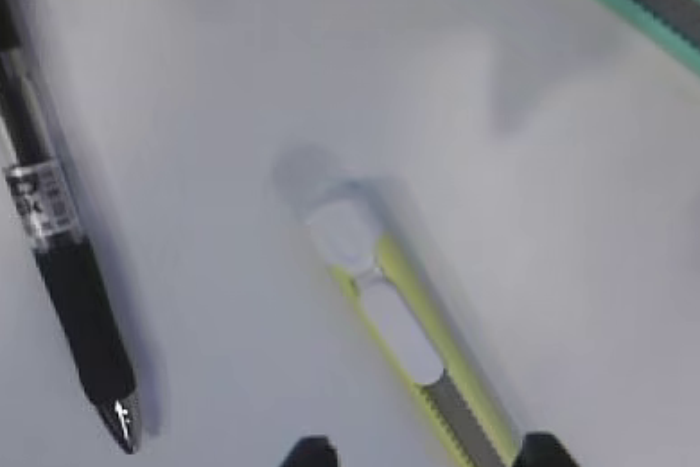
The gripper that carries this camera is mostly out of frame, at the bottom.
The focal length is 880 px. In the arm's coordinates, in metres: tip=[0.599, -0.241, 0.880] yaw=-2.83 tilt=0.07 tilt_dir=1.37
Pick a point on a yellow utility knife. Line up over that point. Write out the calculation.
Yellow utility knife: at (422, 370)
Where the gripper would land: (426, 214)
Gap right in the picture ≈ 0.000 m
Gap up in the picture ≈ -0.030 m
Picture right, in the arm's axes = (cos(yaw), sin(yaw)) = (cos(-2.83), sin(-2.83)) = (-0.952, -0.307)
Picture up, in the arm's axes = (-sin(yaw), cos(yaw)) = (0.307, -0.952)
Move = gap right × picture right + gap up × picture up = 0.000 × (-0.952, -0.307) + (-0.030) × (0.307, -0.952) = (-0.009, 0.029) m
Target = tip + move = (0.599, -0.241) + (-0.009, 0.029) = (0.590, -0.212) m
Distance to move = √((-0.009)² + 0.029²) = 0.030 m
Lined up already (within 0.02 m)? 0.030 ≥ 0.02, so no
